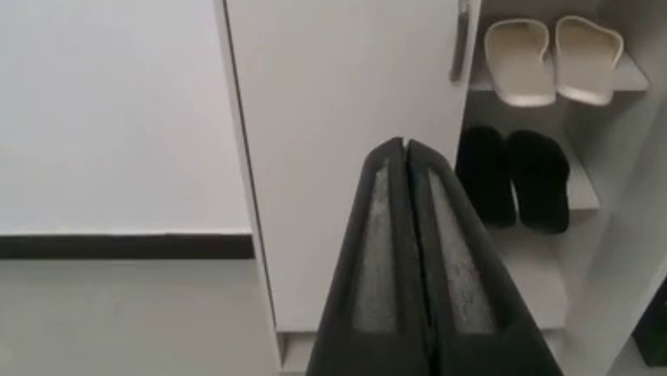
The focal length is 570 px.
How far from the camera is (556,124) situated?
855 millimetres

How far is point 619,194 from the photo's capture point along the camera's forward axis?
0.678 meters

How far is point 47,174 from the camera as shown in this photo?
95.0cm

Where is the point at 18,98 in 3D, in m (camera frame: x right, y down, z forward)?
(-0.457, -0.131, 0.851)

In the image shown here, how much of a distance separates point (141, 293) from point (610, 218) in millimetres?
766

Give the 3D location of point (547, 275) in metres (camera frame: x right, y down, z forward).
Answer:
(0.338, 0.138, 0.889)

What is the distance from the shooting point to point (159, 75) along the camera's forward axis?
82.0 cm

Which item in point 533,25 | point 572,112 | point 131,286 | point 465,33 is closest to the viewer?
point 465,33

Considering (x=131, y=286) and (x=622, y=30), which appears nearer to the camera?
(x=622, y=30)

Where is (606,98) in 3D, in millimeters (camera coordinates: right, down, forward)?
(280, -92, 573)

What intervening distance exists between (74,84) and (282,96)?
43.9 centimetres

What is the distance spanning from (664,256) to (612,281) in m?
0.138

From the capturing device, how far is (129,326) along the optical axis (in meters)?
0.978

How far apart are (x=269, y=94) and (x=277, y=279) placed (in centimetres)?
28.1

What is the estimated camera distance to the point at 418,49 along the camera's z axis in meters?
0.509

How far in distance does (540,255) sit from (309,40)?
1.958 feet

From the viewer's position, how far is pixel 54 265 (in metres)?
1.061

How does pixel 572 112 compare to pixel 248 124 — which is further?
pixel 572 112

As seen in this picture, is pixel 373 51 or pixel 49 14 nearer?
pixel 373 51

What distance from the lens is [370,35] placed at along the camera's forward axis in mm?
499

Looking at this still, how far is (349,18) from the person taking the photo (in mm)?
488

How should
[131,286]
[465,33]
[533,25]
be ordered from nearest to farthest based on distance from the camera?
[465,33] → [533,25] → [131,286]

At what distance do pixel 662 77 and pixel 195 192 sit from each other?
70.5cm
